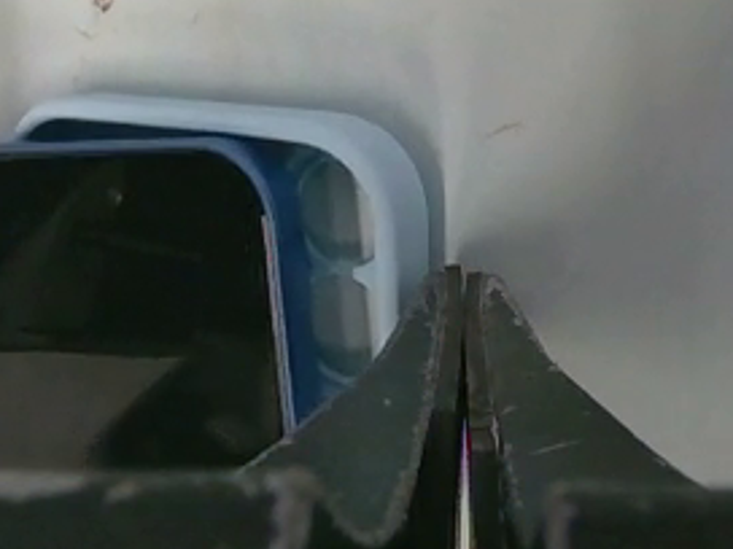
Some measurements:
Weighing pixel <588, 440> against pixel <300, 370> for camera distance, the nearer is pixel <588, 440>.
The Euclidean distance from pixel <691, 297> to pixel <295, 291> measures 5.6 cm.
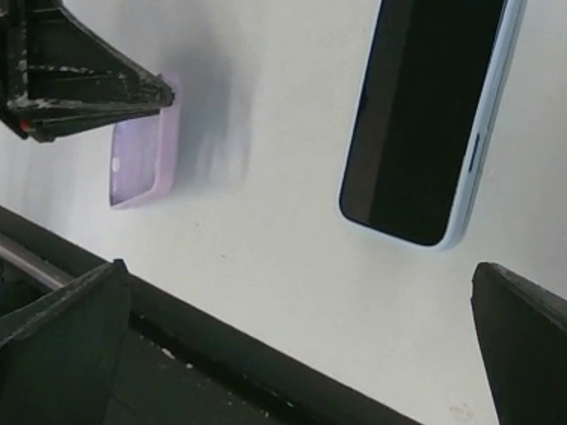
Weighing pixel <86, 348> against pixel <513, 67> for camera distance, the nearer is pixel <86, 348>.
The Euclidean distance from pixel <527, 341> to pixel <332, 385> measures 24.8 cm.
